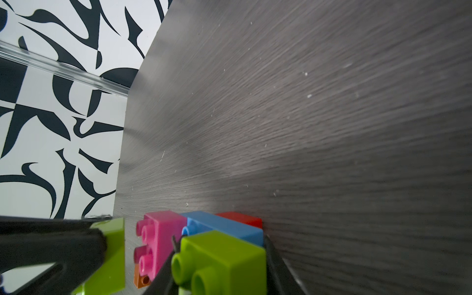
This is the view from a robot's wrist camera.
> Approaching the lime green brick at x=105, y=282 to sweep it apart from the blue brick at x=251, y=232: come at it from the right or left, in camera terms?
Right.
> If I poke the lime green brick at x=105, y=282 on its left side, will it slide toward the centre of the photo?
Yes.
